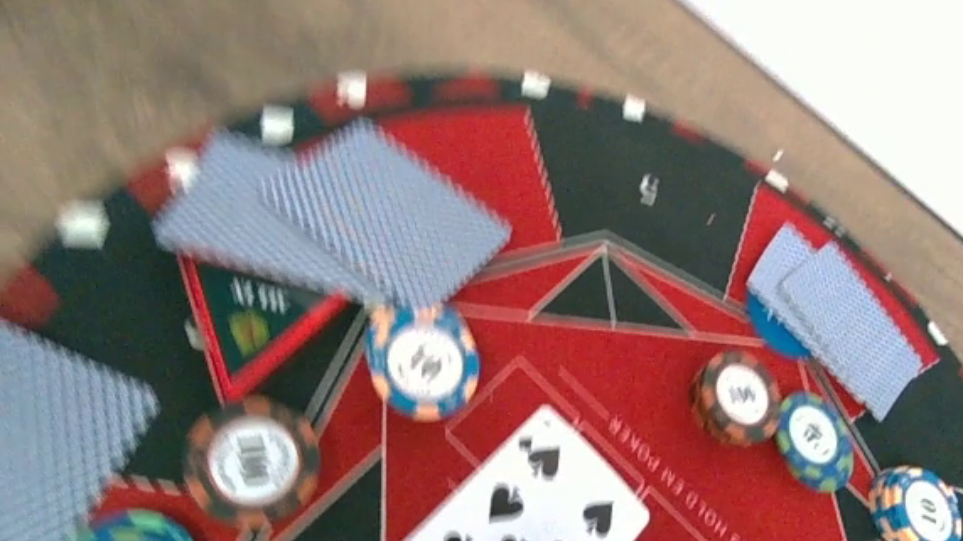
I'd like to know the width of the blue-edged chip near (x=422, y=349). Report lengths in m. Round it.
about 0.04 metres

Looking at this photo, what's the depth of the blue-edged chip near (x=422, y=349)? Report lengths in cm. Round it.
about 24 centimetres

